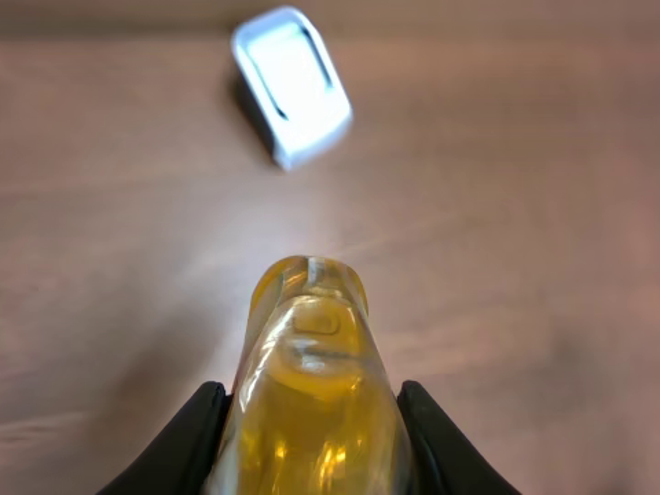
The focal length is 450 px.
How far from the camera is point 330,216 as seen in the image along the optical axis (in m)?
0.511

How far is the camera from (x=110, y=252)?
16.95 inches

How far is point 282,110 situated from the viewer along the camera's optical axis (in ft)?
1.447

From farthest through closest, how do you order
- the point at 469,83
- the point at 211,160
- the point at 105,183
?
the point at 469,83 > the point at 211,160 > the point at 105,183

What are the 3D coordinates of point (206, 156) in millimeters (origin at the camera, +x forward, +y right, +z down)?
(478, -134, -99)

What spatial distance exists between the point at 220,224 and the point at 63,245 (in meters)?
0.153

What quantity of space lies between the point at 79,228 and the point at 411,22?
47.3 centimetres

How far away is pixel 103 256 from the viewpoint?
1.404ft

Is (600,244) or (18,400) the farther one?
(600,244)

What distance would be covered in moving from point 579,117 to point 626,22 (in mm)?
212

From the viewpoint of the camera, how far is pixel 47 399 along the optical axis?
39.1cm

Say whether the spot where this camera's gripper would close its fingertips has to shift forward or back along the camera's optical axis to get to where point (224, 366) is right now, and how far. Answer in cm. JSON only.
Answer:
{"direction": "forward", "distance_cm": 35.1}

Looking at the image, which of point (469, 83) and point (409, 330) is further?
point (469, 83)

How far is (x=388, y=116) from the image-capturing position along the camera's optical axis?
1.834 feet

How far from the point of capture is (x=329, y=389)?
81mm

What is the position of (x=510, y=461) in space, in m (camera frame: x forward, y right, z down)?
(0.527, 0.209, 0.248)

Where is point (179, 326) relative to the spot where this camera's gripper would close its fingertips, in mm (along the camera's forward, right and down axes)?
(344, -144, 45)

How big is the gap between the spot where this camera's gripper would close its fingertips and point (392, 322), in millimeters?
427

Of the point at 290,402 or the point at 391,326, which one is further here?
the point at 391,326

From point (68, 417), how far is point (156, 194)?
22.8 centimetres

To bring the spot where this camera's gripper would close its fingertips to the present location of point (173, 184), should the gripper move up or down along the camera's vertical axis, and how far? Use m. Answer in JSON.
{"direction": "up", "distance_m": 0.100}

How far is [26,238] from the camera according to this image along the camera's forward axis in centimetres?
40.9

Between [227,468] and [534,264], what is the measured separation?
1.915 feet

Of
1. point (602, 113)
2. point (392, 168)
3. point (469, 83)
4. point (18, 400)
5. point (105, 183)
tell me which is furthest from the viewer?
point (602, 113)

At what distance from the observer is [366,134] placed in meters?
0.545

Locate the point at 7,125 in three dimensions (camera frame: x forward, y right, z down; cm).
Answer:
(42.1, -31.9, -12.1)

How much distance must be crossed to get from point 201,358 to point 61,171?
0.234 m
